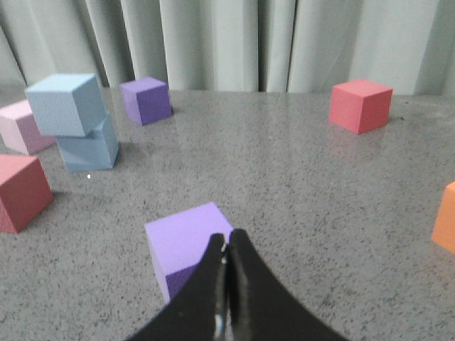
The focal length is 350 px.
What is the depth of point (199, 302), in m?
0.07
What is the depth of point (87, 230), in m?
0.37
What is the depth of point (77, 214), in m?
0.39
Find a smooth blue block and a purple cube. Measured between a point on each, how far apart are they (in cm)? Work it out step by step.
Smooth blue block: pixel (65, 101), depth ≈ 40.6 cm
Purple cube: pixel (146, 95), depth ≈ 57.7 cm
Difference in the image plane ≈ 6.6 cm
Depth difference = 57.7 - 40.6 = 17.1 cm
Distance = √(difference in the image plane² + depth difference²) = √(6.6² + 17.1²) = 18.3 cm
